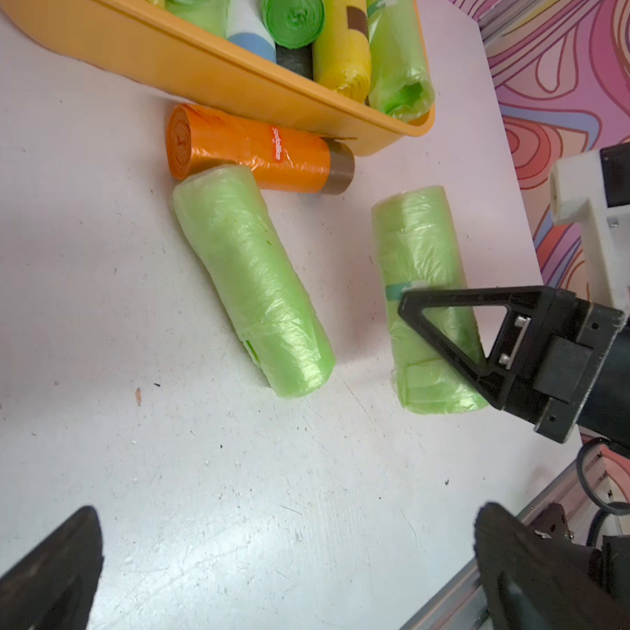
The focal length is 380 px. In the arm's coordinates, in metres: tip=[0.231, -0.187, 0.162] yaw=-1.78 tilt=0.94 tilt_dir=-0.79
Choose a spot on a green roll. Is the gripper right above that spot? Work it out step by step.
Green roll: at (220, 207)
Where the gripper would land: (123, 475)
Offset right in the image: about 0.026 m
Offset up in the image: about 0.142 m
Image right, in the arm's axes = (cos(yaw), sin(yaw)) = (cos(-1.78), sin(-1.78)) = (-0.208, -0.978)
Image up, in the arm's axes = (-sin(yaw), cos(yaw)) = (0.978, -0.208)
Move = offset right * image right + offset up * image up = 0.026 * (-0.208, -0.978) + 0.142 * (0.978, -0.208) = (0.133, -0.055) m
New position = tip + move = (0.231, -0.187) + (0.133, -0.055) = (0.364, -0.242) m
Distance to move = sqrt(0.133^2 + (-0.055)^2) = 0.144 m
Lined up (within 0.02 m)? 0.144 >= 0.02, so no
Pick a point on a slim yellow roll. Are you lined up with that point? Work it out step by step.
Slim yellow roll: at (340, 48)
Where the gripper would land: (123, 475)
Offset right in the image: about 0.098 m
Offset up in the image: about 0.271 m
Image right, in the arm's axes = (cos(yaw), sin(yaw)) = (cos(-1.78), sin(-1.78)) = (-0.208, -0.978)
Image up, in the arm's axes = (-sin(yaw), cos(yaw)) = (0.978, -0.208)
Move = offset right * image right + offset up * image up = 0.098 * (-0.208, -0.978) + 0.271 * (0.978, -0.208) = (0.245, -0.152) m
New position = tip + move = (0.231, -0.187) + (0.245, -0.152) = (0.476, -0.339) m
Distance to move = sqrt(0.245^2 + (-0.152)^2) = 0.288 m
Lined up (within 0.02 m)? 0.288 >= 0.02, so no
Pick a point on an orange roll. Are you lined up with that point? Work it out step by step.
Orange roll: at (295, 160)
Where the gripper would land: (123, 475)
Offset right in the image: about 0.087 m
Offset up in the image: about 0.201 m
Image right, in the arm's axes = (cos(yaw), sin(yaw)) = (cos(-1.78), sin(-1.78)) = (-0.208, -0.978)
Image up, in the arm's axes = (-sin(yaw), cos(yaw)) = (0.978, -0.208)
Move = offset right * image right + offset up * image up = 0.087 * (-0.208, -0.978) + 0.201 * (0.978, -0.208) = (0.178, -0.127) m
New position = tip + move = (0.231, -0.187) + (0.178, -0.127) = (0.409, -0.314) m
Distance to move = sqrt(0.178^2 + (-0.127)^2) = 0.219 m
Lined up (within 0.02 m)? 0.219 >= 0.02, so no
